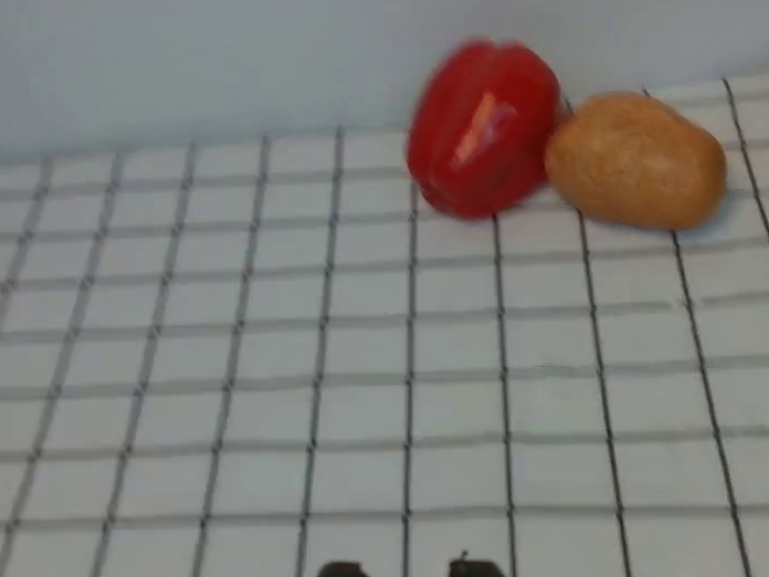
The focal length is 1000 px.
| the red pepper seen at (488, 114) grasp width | 7.2 centimetres |
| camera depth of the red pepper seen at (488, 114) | 51.5 centimetres |
